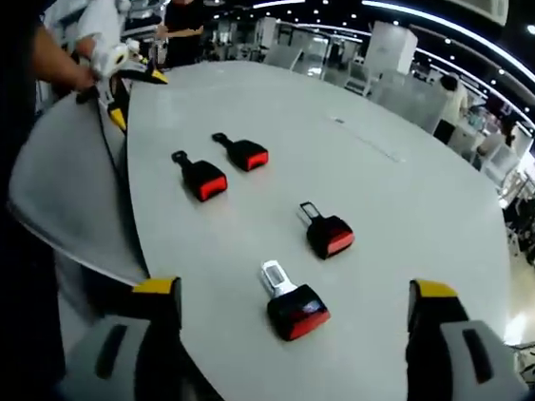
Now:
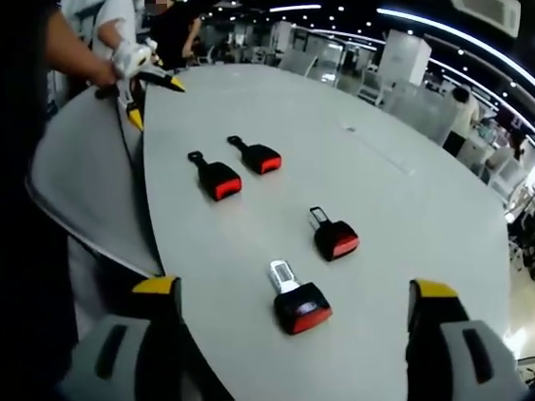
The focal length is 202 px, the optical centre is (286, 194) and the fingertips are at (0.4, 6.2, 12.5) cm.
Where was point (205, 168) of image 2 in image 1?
[189, 168]
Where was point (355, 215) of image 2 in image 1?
[348, 207]
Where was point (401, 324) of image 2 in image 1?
[400, 323]
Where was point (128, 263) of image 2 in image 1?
[111, 273]
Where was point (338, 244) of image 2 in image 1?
[332, 241]
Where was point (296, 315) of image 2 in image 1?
[292, 319]
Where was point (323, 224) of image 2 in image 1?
[315, 220]
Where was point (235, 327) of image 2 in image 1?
[227, 335]
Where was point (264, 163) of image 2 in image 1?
[250, 159]
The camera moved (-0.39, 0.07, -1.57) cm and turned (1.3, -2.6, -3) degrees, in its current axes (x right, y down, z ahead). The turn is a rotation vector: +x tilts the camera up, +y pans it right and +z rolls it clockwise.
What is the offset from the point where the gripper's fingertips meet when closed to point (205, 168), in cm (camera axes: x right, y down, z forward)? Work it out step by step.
In image 1: (189, 168)
Lens distortion: small
With the camera's turn undone = (189, 168) rotated by (-1.3, 2.6, 3) degrees = (202, 168)
Disparity in x = 202 − 205 = -3 px, too small to triangulate
Estimated depth ≈ 30.6 cm
Right of the camera ≈ -13.1 cm
Down from the camera ≈ -4.1 cm
Offset = (right, down, depth) − fingertips = (-13.1, -4.1, 30.6) − (0.4, 6.2, 12.5) = (-13.5, -10.3, 18.1) cm
Would closing now pinch that exact spot? no
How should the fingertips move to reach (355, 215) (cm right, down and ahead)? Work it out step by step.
In image 1: (348, 207)
Lens distortion: small
With the camera's turn undone = (348, 207) rotated by (-1.3, 2.6, 3) degrees = (357, 215)
Disparity in x = 357 − 355 = 2 px, too small to triangulate
Estimated depth ≈ 32.6 cm
Right of the camera ≈ 11.8 cm
Down from the camera ≈ 3.6 cm
Offset = (right, down, depth) − fingertips = (11.8, 3.6, 32.6) − (0.4, 6.2, 12.5) = (11.4, -2.6, 20.1) cm
Would closing now pinch that exact spot? no
